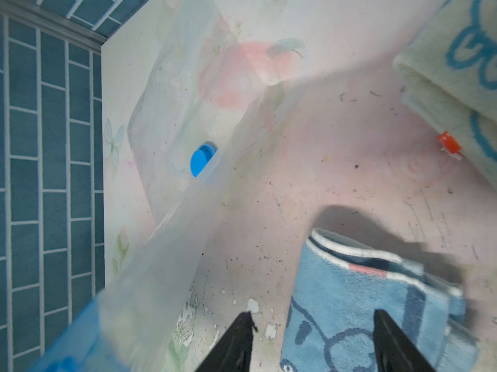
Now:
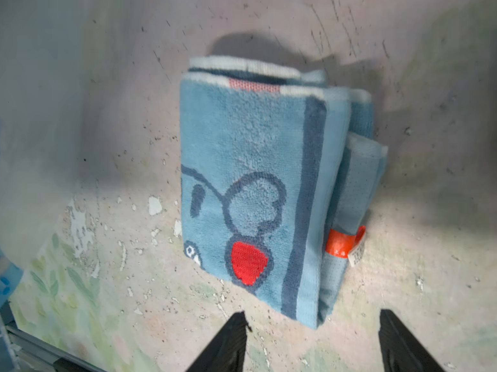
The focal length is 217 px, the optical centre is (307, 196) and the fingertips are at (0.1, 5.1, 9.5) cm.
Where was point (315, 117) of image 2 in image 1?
[415, 303]
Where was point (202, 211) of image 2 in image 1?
[305, 342]
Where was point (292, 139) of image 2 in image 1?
[393, 312]
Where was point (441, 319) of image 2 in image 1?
out of view
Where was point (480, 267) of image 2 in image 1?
out of view
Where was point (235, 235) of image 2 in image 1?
[332, 371]
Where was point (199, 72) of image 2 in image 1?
[325, 252]
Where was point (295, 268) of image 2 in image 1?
out of view
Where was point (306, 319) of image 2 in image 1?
out of view
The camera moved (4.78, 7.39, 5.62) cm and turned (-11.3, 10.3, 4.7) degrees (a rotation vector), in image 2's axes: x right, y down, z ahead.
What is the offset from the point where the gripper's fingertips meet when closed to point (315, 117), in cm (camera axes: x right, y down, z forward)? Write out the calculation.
In image 1: (415, 303)
Lens distortion: small, but non-square pixels can throw off triangulation
Depth ≈ 11.8 cm
Right of the camera ≈ 0.4 cm
Down from the camera ≈ -4.1 cm
Offset = (right, down, depth) - fingertips = (0.4, -4.1, 11.8) - (0.1, 5.1, 9.5) = (0.3, -9.2, 2.3) cm
Between the fingers? no
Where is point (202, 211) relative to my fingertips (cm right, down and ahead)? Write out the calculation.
In image 1: (305, 342)
Lens distortion: small, but non-square pixels can throw off triangulation
Depth ≈ 15.5 cm
Right of the camera = (x - centre x) × depth / focal length = (202 - 307) × 15.5 / 217 = -7.5 cm
Down from the camera = (y - centre y) × depth / focal length = (211 - 196) × 15.5 / 217 = 1.1 cm
Offset = (right, down, depth) - fingertips = (-7.5, 1.1, 15.5) - (0.1, 5.1, 9.5) = (-7.6, -4.0, 6.0) cm
Between the fingers? no
